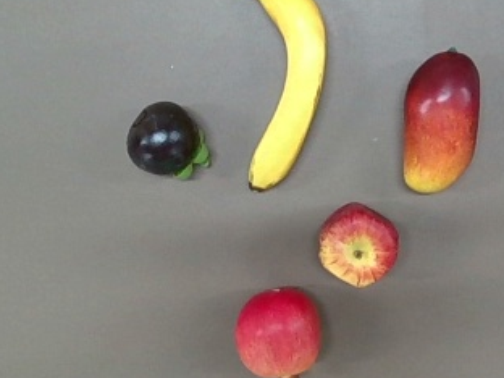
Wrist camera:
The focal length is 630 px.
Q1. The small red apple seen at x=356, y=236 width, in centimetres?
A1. 6.8 centimetres.

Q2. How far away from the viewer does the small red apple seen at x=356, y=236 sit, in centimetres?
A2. 52.1 centimetres.

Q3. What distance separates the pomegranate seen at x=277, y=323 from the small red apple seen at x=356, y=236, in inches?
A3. 4.0 inches.

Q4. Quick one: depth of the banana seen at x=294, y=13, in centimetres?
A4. 51.7 centimetres.

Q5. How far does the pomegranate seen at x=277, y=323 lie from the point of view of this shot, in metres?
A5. 0.536 metres.

